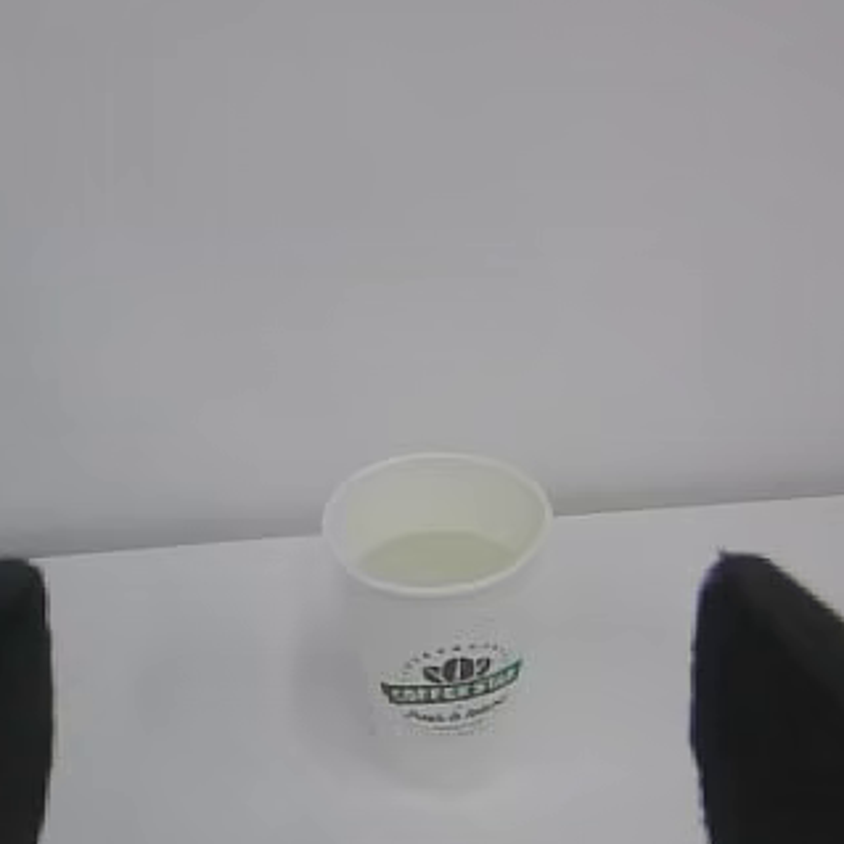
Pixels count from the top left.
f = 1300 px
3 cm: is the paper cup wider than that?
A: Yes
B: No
A: Yes
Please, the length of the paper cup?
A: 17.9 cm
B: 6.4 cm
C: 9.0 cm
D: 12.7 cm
D: 12.7 cm
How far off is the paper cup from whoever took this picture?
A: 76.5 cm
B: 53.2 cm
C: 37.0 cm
B: 53.2 cm
